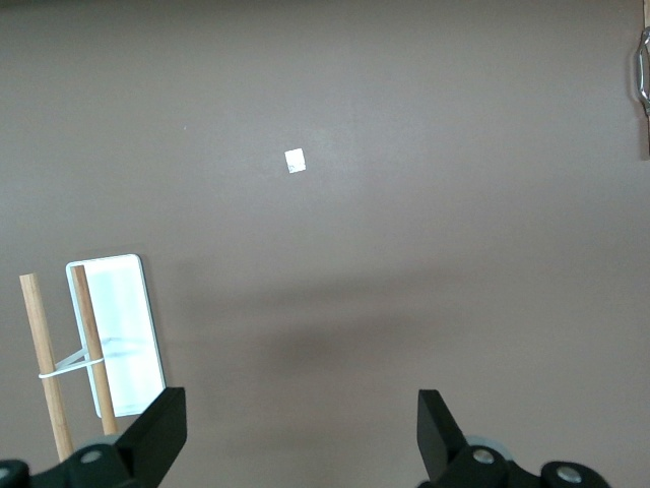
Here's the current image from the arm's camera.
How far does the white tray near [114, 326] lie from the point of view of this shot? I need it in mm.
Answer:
575mm.
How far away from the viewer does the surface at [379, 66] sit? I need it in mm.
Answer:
545mm.
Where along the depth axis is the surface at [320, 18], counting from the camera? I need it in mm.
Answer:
538mm.
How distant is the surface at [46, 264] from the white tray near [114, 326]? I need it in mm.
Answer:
133mm.
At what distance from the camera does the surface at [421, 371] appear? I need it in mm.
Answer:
592mm.
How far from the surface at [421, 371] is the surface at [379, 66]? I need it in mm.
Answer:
446mm.
